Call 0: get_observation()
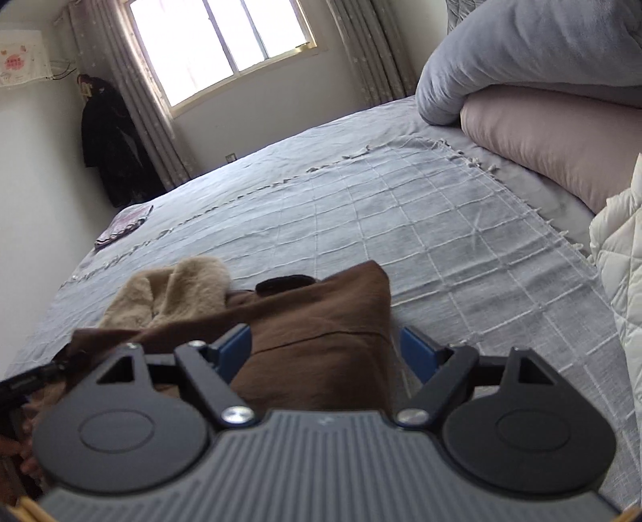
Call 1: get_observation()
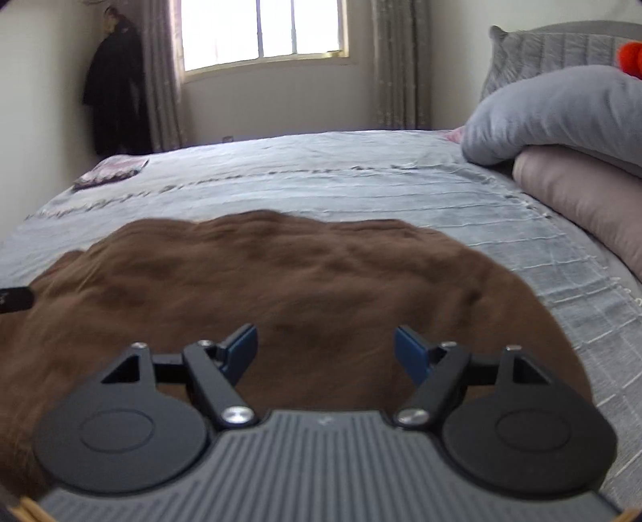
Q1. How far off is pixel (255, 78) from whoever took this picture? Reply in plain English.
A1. Depth: 74.8 in.

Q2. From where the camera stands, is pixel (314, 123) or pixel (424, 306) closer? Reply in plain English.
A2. It looks like pixel (424, 306) is nearer.

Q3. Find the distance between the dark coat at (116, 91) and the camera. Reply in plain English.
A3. 57.5 in or so.

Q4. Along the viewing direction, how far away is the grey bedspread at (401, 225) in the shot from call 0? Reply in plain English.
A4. Depth: 15.9 in.

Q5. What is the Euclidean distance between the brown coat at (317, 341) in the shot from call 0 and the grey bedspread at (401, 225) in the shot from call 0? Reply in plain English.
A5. Roughly 10.4 in.

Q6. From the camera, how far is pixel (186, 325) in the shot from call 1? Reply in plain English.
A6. Maybe 8.0 in.

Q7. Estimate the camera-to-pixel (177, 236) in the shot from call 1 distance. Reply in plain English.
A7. 11.9 in or so.

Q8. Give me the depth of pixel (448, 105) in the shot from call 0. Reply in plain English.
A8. Around 23.0 in.

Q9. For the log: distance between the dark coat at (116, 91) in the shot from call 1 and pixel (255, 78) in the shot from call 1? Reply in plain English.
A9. Straight line: 41.6 in.

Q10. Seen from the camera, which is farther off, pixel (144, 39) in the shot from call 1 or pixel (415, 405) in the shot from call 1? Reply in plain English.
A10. My answer is pixel (144, 39) in the shot from call 1.

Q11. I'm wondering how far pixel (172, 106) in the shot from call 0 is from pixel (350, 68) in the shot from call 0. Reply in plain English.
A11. 57.2 in or so.

